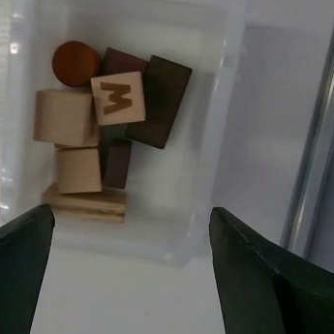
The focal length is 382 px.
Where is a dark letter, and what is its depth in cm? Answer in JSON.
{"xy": [118, 97], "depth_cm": 23.4}
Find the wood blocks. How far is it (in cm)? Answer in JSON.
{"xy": [80, 169], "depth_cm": 26.0}
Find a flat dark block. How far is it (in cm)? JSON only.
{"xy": [160, 101], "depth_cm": 26.4}
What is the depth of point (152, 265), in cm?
31.0
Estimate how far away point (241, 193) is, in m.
0.294
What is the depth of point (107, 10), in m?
0.266
